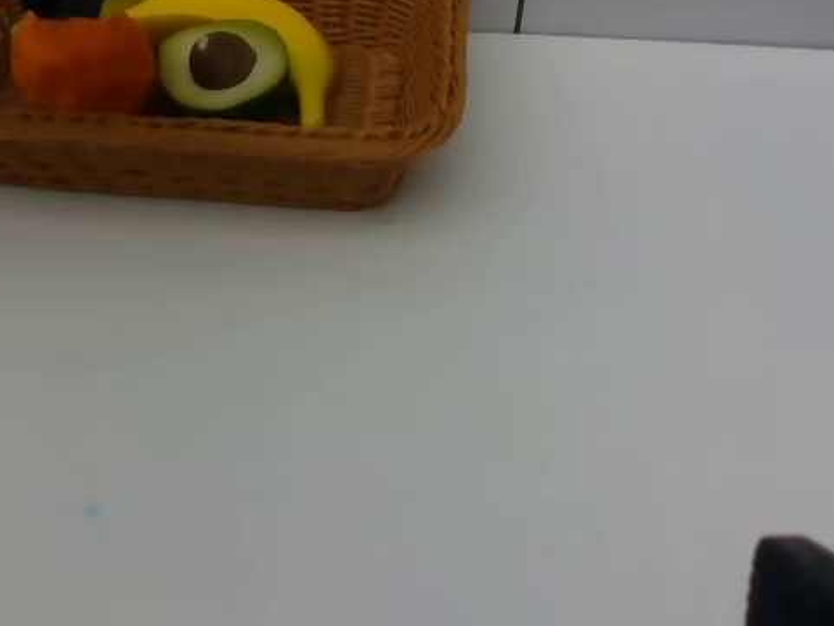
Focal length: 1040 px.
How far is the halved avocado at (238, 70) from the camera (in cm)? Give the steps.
Real span ≈ 7.3 cm
Endpoints: (158, 70), (288, 70)
Apparent span = 288 - 158 = 130 px
Depth = focal length · real span / apparent span = 1040 · 7.3 / 130 = 58.4 cm
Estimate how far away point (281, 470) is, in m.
0.45
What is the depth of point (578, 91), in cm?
63.9
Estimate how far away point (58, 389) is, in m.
0.48
